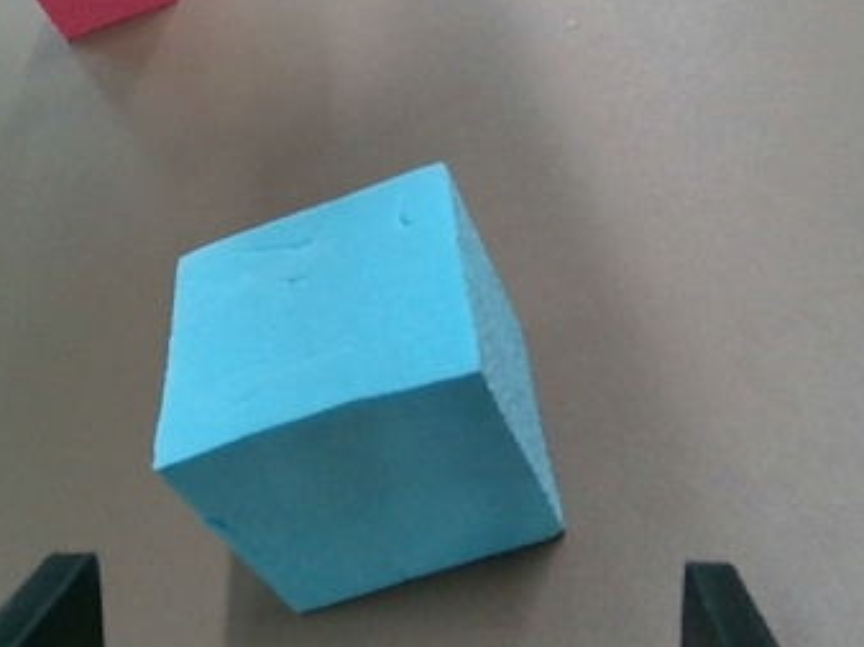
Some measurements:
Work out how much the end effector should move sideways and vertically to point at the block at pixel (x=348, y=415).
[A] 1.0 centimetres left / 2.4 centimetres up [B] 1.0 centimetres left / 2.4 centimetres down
[A]
